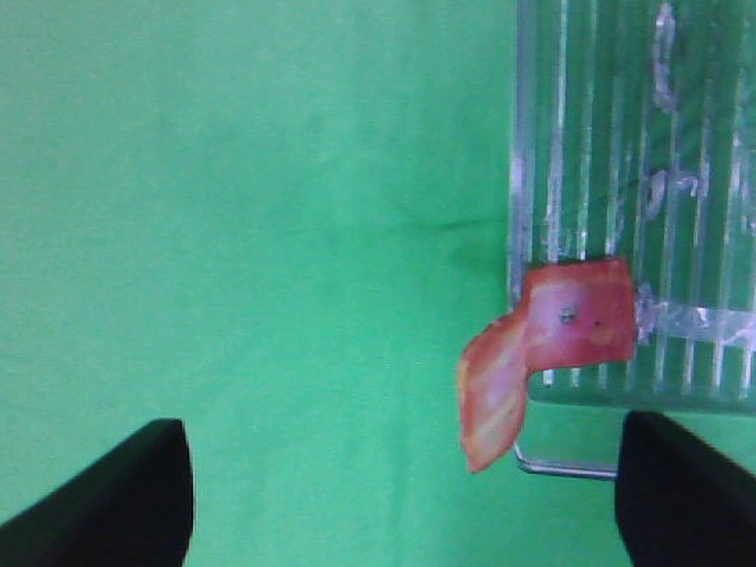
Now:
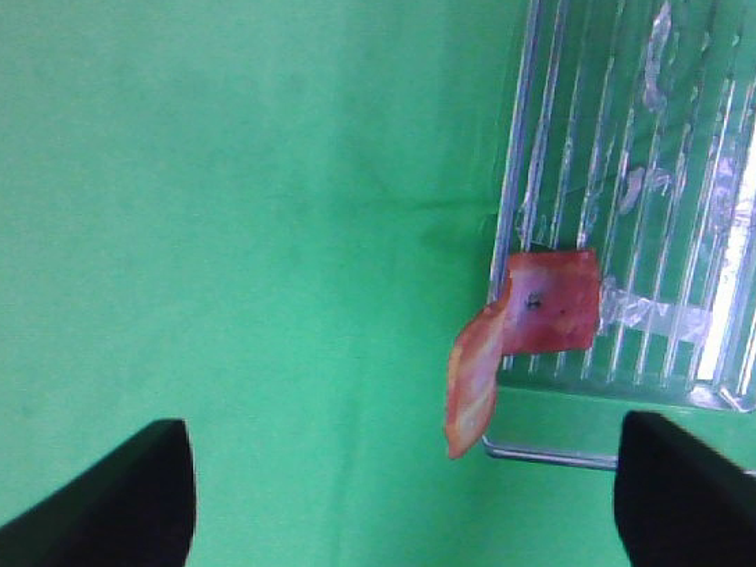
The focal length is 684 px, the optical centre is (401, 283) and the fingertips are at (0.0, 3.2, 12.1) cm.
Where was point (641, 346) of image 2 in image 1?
[686, 354]
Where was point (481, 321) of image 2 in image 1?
[490, 334]
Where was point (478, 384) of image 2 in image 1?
[496, 397]
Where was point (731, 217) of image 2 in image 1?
out of view
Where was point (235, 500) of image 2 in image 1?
[296, 524]
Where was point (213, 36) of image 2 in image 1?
[238, 88]
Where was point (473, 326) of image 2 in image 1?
[481, 339]
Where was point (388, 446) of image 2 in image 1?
[438, 466]
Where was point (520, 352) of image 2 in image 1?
[559, 366]
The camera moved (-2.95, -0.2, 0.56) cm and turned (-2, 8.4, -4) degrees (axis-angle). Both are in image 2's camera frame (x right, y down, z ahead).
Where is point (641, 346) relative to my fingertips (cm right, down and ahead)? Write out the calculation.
Match in image 1: (686, 354)
Lens distortion: small
Corrected for the turn = (686, 354) rotated by (2, -8.4, 4) degrees = (569, 342)
Disparity in x = 569 − 641 = -72 px
Pixels from centre = 569 − 401 = 168 px
Depth = (focal length × move right − pixels from centre × move ahead) ÷ disparity = (684 × (-2.95) − 168 × 0.56) ÷ (-72) = (-2017.8 − 94.08) ÷ (-72) = -2111.88 ÷ (-72) = 29.3 cm
Right of the camera = (x − centre x) × depth ÷ focal length = (641 − 401) × 29.3 ÷ 684 = 10.3 cm
Down from the camera = (y − centre y) × depth ÷ focal length = (346 − 283) × 29.3 ÷ 684 = 2.7 cm
Offset = (right, down, depth) − fingertips = (10.3, 2.7, 29.3) − (0.0, 3.2, 12.1) = (10.3, -0.5, 17.2) cm
Between the fingers? no
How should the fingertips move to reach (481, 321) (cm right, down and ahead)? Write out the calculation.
Match in image 1: (490, 334)
Lens distortion: small
Corrected for the turn = (490, 334) rotated by (2, -8.4, 4) degrees = (386, 312)
Disparity in x = 386 − 481 = -95 px
Pixels from centre = 386 − 401 = -15 px
Depth = (focal length × move right − pixels from centre × move ahead) ÷ disparity = (684 × (-2.95) − (-15) × 0.56) ÷ (-95) = (-2017.8 − (-8.4)) ÷ (-95) = -2009.4 ÷ (-95) = 21.2 cm
Right of the camera = (x − centre x) × depth ÷ focal length = (481 − 401) × 21.2 ÷ 684 = 2.5 cm
Down from the camera = (y − centre y) × depth ÷ focal length = (321 − 283) × 21.2 ÷ 684 = 1.2 cm
Offset = (right, down, depth) − fingertips = (2.5, 1.2, 21.2) − (0.0, 3.2, 12.1) = (2.5, -2.0, 9.1) cm
Between the fingers? no
